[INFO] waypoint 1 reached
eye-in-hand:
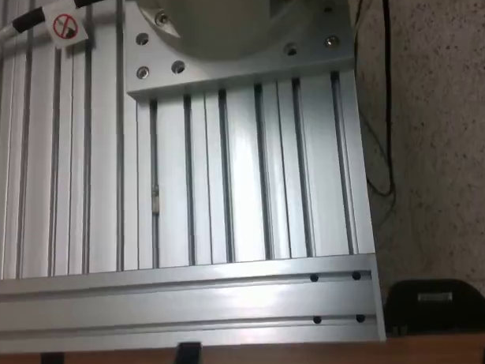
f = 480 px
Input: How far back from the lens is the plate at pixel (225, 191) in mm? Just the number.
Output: 371
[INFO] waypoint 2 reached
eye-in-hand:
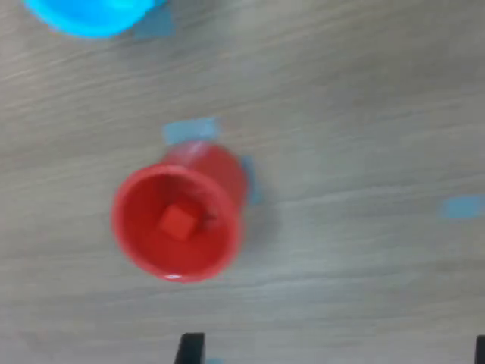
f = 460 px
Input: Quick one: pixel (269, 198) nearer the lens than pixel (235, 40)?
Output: no
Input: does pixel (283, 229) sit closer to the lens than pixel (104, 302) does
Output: yes
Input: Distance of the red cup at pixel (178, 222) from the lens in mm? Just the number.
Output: 372
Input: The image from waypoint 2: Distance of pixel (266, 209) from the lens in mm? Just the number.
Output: 392
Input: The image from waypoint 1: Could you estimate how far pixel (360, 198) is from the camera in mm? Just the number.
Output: 343
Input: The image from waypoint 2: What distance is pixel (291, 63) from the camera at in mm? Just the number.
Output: 334
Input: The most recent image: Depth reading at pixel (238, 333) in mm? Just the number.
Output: 459
